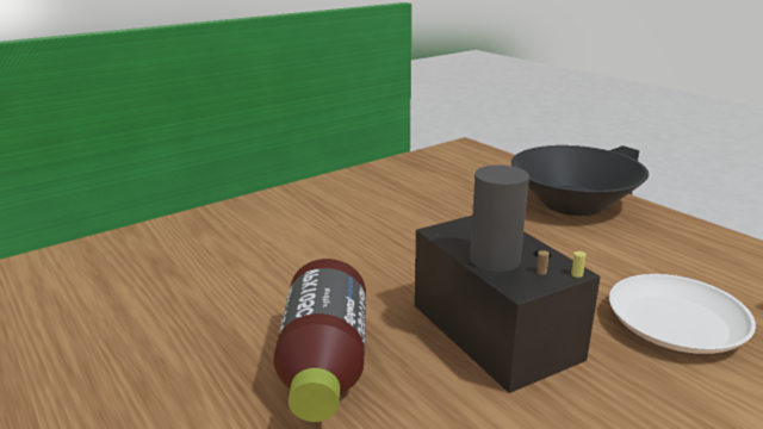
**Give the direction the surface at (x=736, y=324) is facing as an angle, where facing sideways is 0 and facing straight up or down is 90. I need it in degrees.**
53°.

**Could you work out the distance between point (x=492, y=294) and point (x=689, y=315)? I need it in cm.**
19.2 centimetres.

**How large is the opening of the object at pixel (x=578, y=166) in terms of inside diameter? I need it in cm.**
13.8 centimetres.

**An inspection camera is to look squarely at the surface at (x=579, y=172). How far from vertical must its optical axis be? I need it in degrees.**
47°.

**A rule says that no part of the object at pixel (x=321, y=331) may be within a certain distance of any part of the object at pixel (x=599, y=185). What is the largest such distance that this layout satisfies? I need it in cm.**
25.1 centimetres.

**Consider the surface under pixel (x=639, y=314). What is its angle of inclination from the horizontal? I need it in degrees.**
0°.

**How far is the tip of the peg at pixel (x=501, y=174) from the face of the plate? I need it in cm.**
6.4 centimetres.

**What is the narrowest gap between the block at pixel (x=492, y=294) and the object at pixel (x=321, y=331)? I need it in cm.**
4.6 centimetres.

